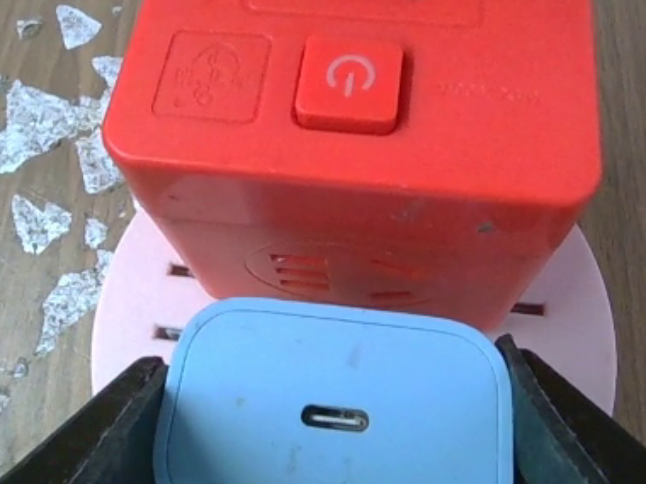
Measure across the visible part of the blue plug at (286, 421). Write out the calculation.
Physical size ≈ 4.2 cm
Edge pixels: (161, 407), (514, 449)
Size in pixels = √((514 - 161)² + (449 - 407)²) = 355 px
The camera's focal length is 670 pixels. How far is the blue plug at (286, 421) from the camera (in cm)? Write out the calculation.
Distance from the camera = focal length · physical size / size in pixels = 670 · 4.2 / 355 = 7.9 cm
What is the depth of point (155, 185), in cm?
8.1
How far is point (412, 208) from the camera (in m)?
0.077
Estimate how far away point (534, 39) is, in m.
0.082
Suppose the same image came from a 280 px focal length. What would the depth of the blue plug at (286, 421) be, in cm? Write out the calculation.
Distance from the camera = focal length · physical size / size in pixels = 280 · 4.2 / 355 = 3.3 cm
